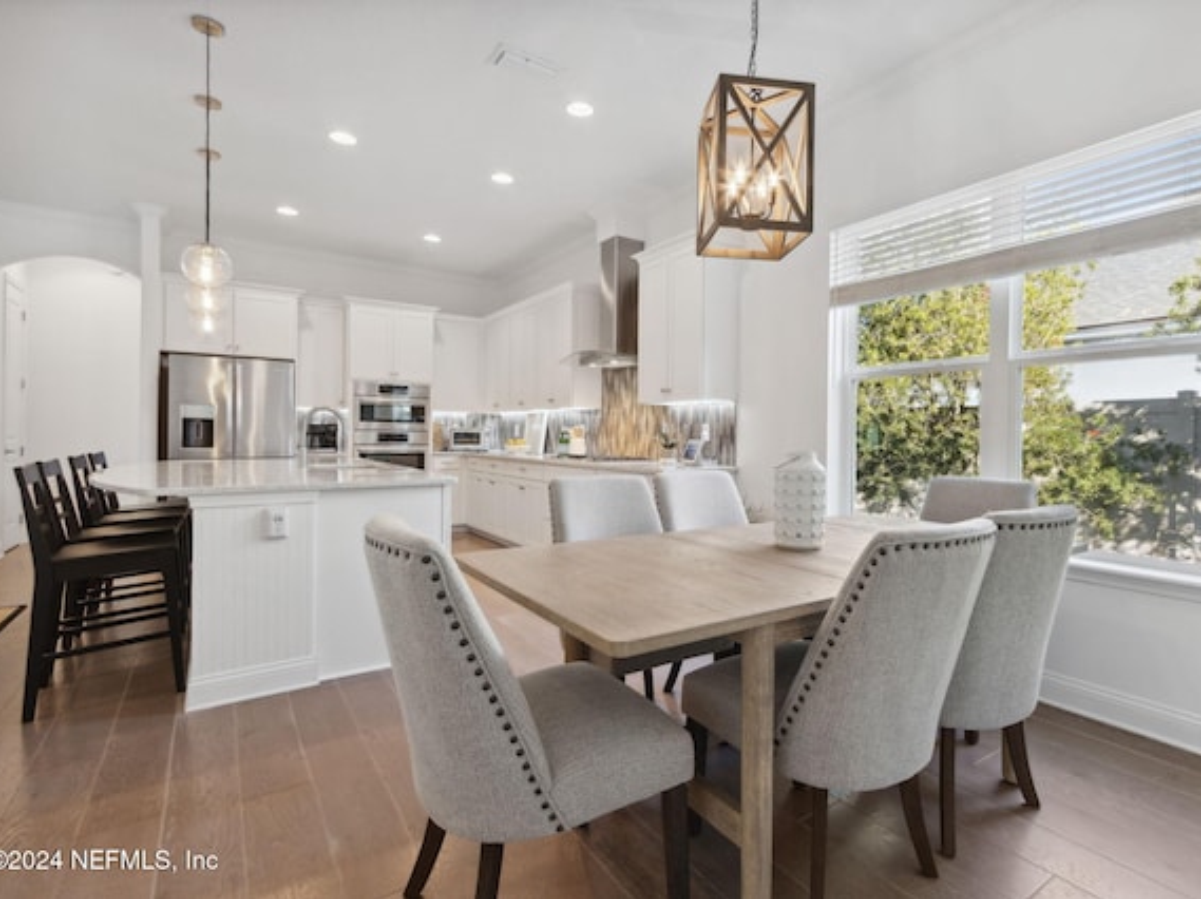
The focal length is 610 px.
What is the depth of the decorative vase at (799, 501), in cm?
194.5
